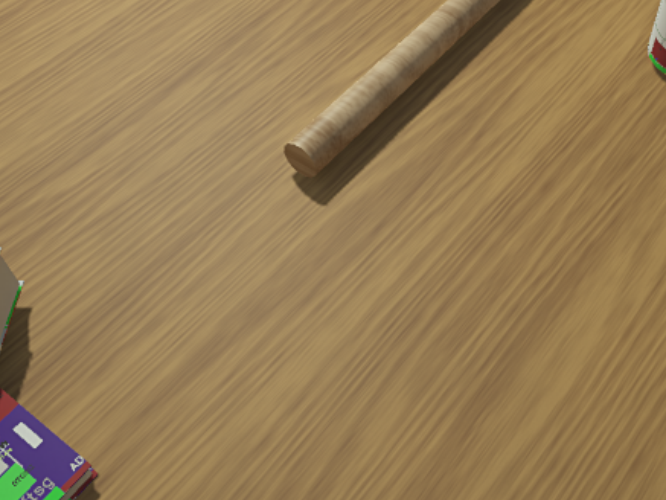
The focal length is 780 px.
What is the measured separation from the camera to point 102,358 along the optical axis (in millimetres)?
399

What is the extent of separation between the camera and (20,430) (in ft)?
1.208

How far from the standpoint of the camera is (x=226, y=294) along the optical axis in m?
0.416

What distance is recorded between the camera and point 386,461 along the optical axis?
1.166 ft

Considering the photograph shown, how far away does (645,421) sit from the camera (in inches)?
13.99

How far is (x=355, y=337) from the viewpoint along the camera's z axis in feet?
1.294

